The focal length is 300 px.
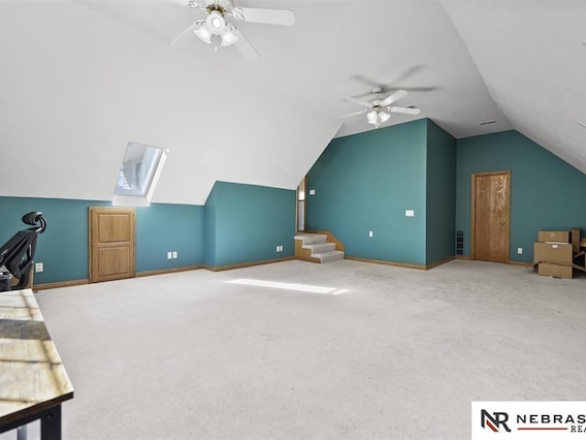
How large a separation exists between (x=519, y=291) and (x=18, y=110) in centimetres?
684

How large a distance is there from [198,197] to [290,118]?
2.36 meters

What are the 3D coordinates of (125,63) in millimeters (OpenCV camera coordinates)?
(-1981, -1848, 3523)

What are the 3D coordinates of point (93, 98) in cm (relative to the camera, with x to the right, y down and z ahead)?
(-246, -149, 367)

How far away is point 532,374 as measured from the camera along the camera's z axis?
6.94ft

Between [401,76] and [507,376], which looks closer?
[507,376]

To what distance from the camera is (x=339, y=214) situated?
7524 millimetres

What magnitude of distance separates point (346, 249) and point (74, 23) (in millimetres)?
6256

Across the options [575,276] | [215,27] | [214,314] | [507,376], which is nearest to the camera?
[507,376]

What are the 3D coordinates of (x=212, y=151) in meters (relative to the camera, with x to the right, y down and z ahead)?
(-1.43, -1.21, 5.27)

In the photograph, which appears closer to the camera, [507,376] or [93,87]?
[507,376]

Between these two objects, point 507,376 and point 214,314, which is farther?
point 214,314

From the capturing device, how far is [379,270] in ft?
19.7

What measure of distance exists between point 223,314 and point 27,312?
7.19ft

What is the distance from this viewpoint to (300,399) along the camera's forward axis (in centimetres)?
182

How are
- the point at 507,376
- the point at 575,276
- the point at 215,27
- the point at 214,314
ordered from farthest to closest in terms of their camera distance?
the point at 575,276 > the point at 214,314 > the point at 215,27 > the point at 507,376

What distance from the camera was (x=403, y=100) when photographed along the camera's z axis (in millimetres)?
5086

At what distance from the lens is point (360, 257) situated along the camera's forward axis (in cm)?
709

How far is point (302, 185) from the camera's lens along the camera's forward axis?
29.6 feet

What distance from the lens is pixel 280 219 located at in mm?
7114

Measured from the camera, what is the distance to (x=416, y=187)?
6155 millimetres

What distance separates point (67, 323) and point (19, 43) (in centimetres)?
283

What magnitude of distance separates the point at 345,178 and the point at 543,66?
479 cm
